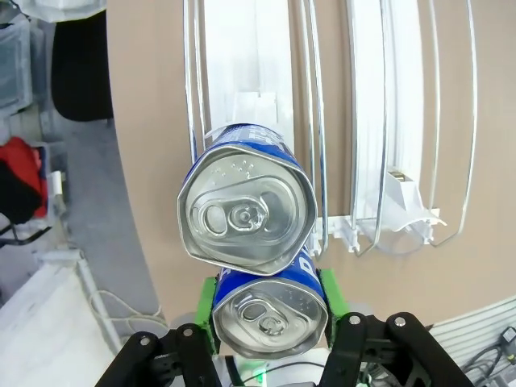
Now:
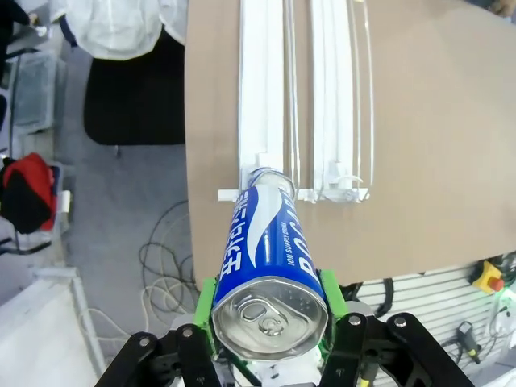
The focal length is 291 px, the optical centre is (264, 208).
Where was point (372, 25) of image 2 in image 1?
out of view
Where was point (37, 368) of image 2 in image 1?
[48, 364]
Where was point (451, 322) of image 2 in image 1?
[496, 329]
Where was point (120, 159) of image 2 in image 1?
[111, 127]
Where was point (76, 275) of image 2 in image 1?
[80, 257]
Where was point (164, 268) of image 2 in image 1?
hidden
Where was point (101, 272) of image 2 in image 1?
[106, 252]
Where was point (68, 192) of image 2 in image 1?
[58, 172]
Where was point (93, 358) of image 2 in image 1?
[109, 339]
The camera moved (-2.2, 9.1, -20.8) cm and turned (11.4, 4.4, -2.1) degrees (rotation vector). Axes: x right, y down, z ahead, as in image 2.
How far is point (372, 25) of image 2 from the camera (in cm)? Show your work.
Match in image 1: out of view, so can't triangulate
Depth by eye ~ 42.6 cm
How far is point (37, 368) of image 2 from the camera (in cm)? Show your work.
Match in image 1: (48, 364)
Lens distortion: too large to triangulate
Depth by eye ~ 89.5 cm
